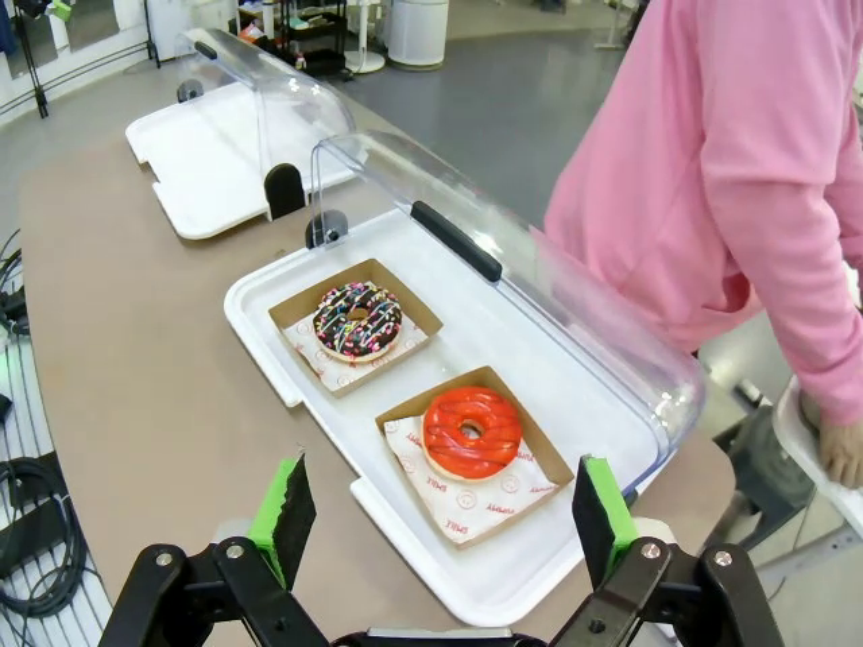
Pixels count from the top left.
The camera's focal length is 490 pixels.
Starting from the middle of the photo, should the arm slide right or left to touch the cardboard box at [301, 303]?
left
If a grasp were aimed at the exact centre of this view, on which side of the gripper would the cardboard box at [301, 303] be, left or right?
left
